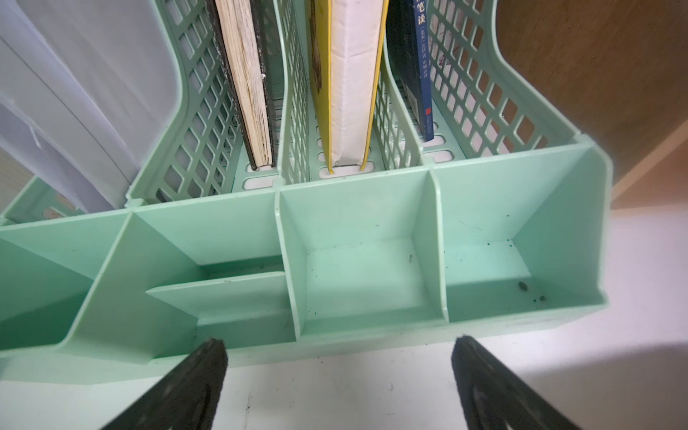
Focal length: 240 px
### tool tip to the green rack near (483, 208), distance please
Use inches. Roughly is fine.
5

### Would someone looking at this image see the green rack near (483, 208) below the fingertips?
no

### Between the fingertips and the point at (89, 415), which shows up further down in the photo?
the point at (89, 415)

